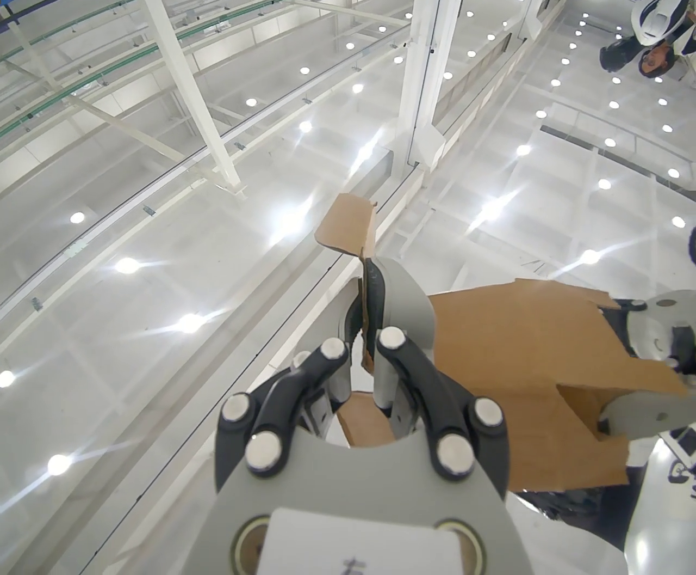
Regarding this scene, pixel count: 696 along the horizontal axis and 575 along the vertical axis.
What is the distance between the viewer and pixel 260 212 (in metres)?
4.306

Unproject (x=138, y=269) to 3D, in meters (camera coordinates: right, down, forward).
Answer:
(-3.314, -0.110, 3.765)

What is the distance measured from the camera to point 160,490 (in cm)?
268.2

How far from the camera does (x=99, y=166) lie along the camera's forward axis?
3.941 meters

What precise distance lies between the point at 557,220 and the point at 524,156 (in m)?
1.475

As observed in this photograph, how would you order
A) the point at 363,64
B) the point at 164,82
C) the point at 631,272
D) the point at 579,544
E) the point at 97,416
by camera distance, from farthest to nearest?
1. the point at 363,64
2. the point at 164,82
3. the point at 631,272
4. the point at 97,416
5. the point at 579,544

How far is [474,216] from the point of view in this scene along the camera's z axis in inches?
175.55

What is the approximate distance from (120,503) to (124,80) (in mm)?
6054

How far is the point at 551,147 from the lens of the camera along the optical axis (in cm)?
469.1

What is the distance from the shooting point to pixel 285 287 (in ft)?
13.902

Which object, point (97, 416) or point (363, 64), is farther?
point (363, 64)

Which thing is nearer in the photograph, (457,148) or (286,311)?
(286,311)

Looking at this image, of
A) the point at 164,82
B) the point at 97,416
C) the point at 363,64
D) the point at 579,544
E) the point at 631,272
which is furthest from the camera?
the point at 363,64

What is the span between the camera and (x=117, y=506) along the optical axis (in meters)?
2.650

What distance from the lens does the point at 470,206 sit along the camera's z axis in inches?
180.21

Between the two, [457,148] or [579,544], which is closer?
[579,544]

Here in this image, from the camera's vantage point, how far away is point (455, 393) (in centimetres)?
7.8

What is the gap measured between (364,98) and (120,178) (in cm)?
470.2

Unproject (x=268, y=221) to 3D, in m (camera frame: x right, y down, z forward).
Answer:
(-1.425, -0.914, 4.247)

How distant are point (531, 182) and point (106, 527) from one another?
7668mm

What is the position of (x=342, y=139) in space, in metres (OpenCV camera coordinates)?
(-0.244, -2.561, 4.819)

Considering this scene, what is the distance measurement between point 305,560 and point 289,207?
4.600 m

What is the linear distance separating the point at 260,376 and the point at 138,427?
1621 millimetres
